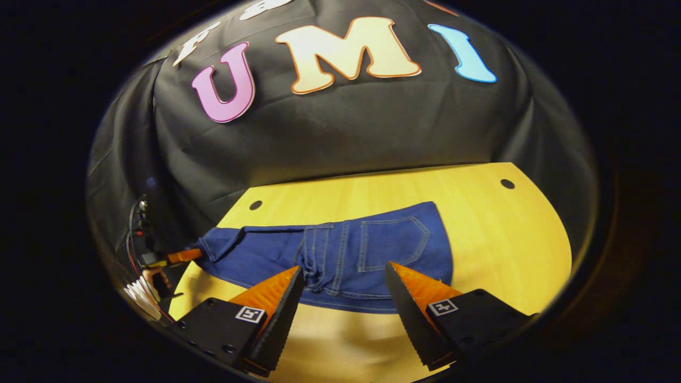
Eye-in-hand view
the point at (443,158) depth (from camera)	476 millimetres
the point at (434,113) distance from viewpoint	381 millimetres
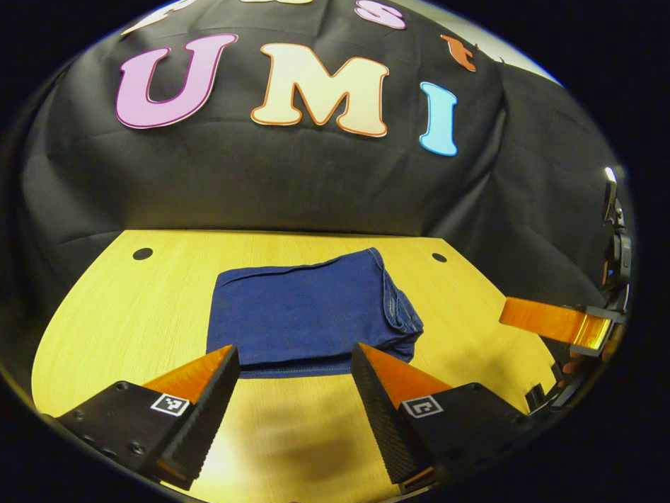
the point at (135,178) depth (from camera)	362 millimetres
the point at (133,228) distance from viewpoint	448 millimetres
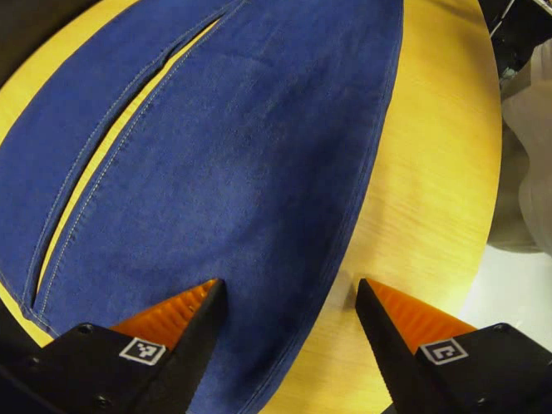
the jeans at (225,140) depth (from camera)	180 millimetres
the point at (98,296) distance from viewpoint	156 millimetres
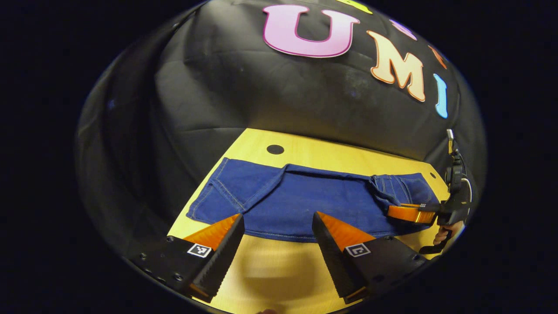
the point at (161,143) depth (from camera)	434 millimetres
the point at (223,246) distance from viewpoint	76 millimetres
